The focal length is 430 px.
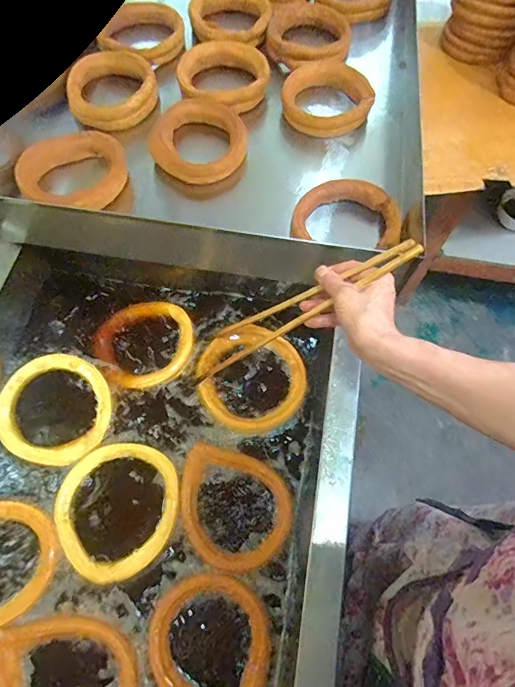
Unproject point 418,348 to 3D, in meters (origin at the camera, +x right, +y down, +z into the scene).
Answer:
(0.154, 0.004, 0.406)

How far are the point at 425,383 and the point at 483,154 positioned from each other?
70.4cm

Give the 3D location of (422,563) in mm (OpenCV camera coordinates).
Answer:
(184, 245, 474)

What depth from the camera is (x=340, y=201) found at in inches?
26.99

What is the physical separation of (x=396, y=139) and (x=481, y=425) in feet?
2.033

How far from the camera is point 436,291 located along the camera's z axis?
1599 mm

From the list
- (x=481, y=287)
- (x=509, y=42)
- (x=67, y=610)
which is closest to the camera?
(x=67, y=610)

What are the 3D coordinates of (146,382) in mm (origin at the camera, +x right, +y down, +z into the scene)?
(-171, 60, 658)

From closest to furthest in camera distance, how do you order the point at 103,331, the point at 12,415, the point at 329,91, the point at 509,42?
the point at 12,415 < the point at 103,331 < the point at 329,91 < the point at 509,42

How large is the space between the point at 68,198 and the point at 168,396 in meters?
0.375

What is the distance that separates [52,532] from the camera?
567mm

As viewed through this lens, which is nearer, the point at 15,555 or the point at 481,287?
the point at 15,555

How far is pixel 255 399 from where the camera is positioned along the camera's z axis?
25.56 inches

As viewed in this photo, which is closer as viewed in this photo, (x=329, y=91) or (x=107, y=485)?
(x=107, y=485)

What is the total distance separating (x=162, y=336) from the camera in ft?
2.272

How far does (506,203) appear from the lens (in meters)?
1.372

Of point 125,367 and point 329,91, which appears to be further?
point 329,91

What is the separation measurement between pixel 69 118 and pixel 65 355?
1.424ft

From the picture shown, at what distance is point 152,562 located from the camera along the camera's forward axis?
55.6 centimetres

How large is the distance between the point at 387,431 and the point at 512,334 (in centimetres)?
70.1

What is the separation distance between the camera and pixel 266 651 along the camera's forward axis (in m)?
0.514

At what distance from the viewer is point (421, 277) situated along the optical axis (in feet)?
4.972

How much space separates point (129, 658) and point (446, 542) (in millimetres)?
397
